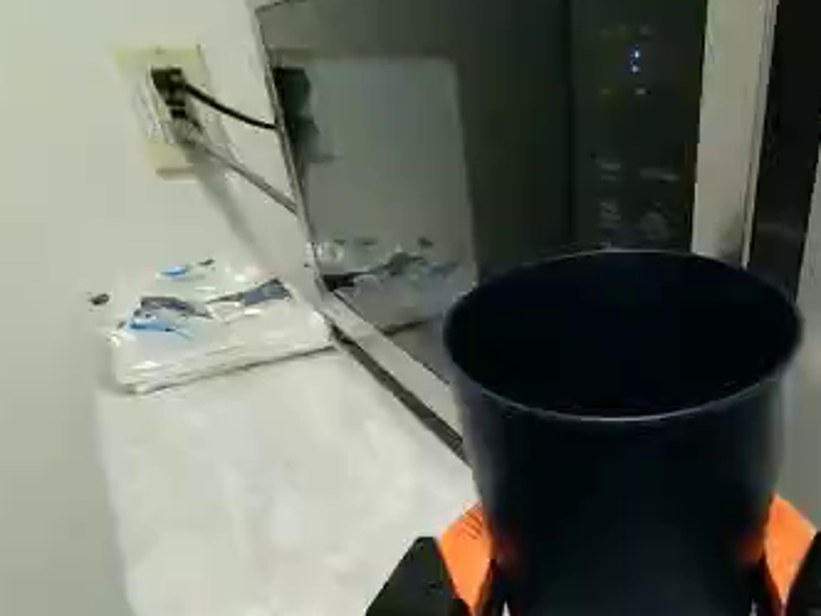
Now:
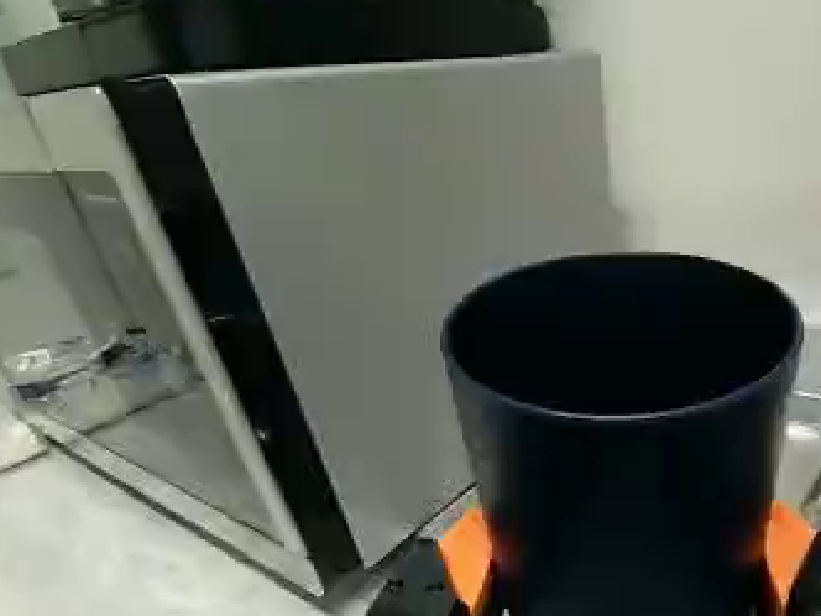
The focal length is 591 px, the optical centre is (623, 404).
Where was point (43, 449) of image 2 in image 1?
[335, 344]
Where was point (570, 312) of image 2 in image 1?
moved
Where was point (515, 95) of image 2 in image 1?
out of view
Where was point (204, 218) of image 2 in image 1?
out of view
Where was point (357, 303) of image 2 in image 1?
out of view
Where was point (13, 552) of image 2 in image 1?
[294, 450]
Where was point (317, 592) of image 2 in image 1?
out of view
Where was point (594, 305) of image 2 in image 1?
moved
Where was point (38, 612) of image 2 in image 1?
[315, 532]
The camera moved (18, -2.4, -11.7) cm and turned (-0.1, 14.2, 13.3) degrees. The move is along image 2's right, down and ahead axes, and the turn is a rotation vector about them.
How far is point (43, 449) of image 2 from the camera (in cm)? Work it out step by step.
In image 1: (335, 344)
Lens distortion: too large to triangulate
Estimated depth ≈ 60.7 cm
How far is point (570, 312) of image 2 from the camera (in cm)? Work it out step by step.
In image 1: it moved, so can't triangulate
Estimated depth ≈ 16.1 cm
